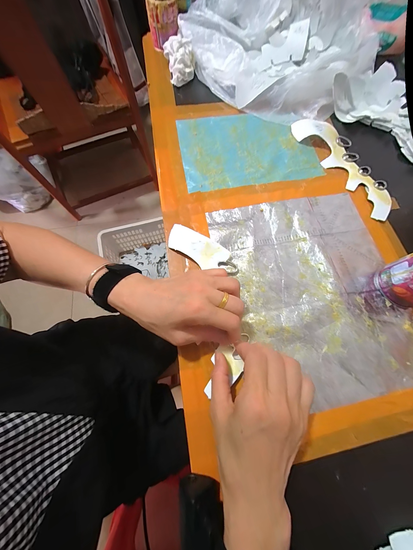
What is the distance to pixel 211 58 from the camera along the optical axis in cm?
38.4

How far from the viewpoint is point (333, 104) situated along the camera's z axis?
0.377 m

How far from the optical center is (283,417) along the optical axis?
15.9 centimetres

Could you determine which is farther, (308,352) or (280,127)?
(280,127)

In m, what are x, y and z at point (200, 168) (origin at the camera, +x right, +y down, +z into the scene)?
(-0.011, -0.185, 0.337)

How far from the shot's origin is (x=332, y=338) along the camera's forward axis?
0.249 m

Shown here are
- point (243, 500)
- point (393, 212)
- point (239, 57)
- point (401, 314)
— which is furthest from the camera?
point (239, 57)

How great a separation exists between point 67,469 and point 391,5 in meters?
0.928

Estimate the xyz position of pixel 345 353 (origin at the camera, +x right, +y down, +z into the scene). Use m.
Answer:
(0.172, 0.098, 0.242)

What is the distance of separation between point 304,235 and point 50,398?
0.373 metres

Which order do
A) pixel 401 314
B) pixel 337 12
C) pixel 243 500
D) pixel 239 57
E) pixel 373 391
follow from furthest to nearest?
pixel 337 12 → pixel 239 57 → pixel 401 314 → pixel 373 391 → pixel 243 500

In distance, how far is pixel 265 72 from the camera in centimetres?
40.5

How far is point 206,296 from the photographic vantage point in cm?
20.2

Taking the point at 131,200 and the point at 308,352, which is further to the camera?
the point at 131,200

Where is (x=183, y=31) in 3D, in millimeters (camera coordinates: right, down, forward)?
(-45, -483, 387)

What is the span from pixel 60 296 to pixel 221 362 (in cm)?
114.3

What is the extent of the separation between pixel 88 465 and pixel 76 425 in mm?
45

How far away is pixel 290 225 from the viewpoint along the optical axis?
0.978ft

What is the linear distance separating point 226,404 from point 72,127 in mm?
1081

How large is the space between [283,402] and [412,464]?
0.204 metres

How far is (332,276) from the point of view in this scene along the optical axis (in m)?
0.269

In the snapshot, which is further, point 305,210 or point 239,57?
point 239,57

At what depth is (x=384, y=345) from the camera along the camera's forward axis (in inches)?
9.49
